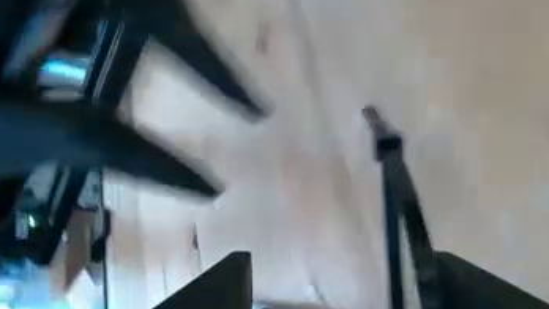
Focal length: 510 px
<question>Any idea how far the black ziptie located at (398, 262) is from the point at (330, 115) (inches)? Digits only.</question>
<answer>2.5</answer>
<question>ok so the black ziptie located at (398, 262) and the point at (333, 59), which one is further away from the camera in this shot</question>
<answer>point at (333, 59)</answer>
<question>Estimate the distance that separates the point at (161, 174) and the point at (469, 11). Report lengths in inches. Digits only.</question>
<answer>4.0</answer>
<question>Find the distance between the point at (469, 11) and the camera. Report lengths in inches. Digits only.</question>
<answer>5.5</answer>
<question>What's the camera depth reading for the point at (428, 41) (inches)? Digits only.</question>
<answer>6.0</answer>
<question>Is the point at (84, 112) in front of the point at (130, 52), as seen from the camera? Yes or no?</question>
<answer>yes</answer>
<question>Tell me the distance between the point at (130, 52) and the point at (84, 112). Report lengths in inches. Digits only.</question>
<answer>11.3</answer>
